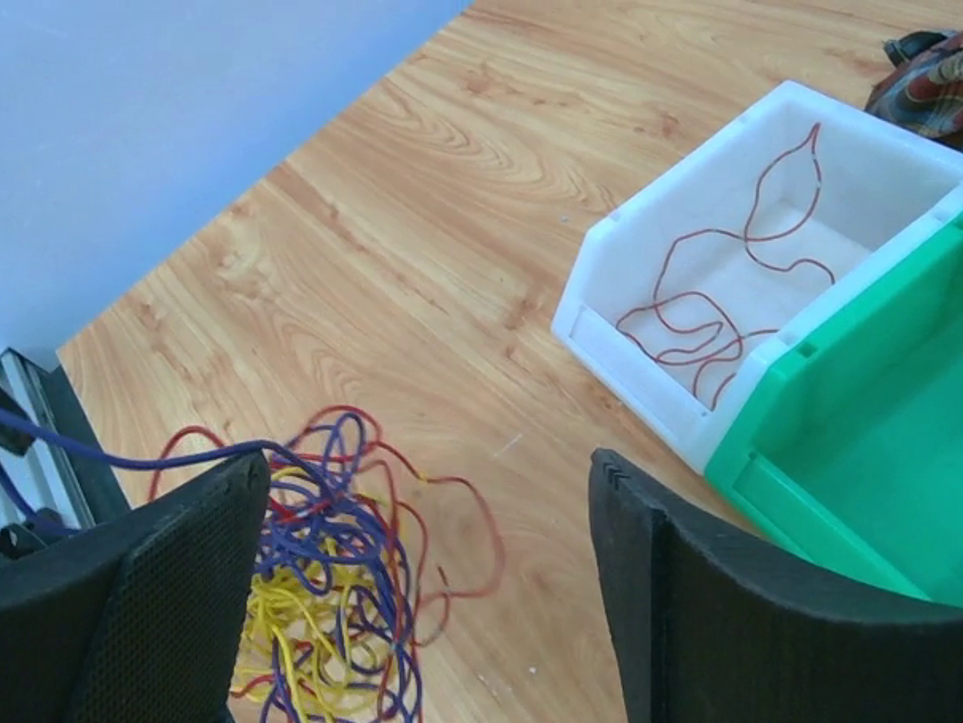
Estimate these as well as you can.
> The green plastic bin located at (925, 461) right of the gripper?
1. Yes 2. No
1
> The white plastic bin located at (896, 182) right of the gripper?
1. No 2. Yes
2
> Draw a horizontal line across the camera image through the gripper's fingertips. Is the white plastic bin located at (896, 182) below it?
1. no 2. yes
1
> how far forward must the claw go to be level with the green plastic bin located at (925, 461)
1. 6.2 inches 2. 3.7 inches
2
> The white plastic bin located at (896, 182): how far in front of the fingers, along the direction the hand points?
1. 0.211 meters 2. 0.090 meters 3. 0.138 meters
1
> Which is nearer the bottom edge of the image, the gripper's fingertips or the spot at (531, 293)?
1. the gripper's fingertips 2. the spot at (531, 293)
1
